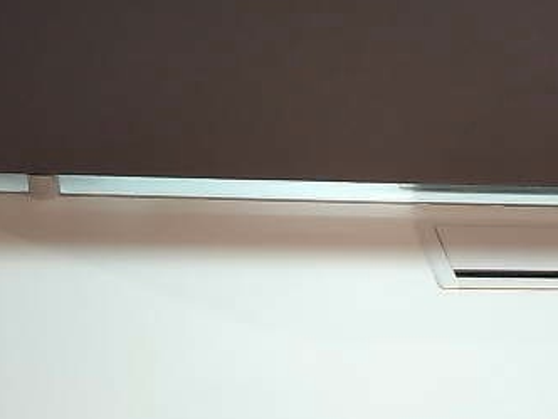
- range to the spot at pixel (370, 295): 51 centimetres.
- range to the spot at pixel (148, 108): 63 centimetres.
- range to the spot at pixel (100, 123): 63 centimetres.
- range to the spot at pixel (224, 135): 63 centimetres.
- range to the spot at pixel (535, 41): 59 centimetres.
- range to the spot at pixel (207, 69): 61 centimetres.
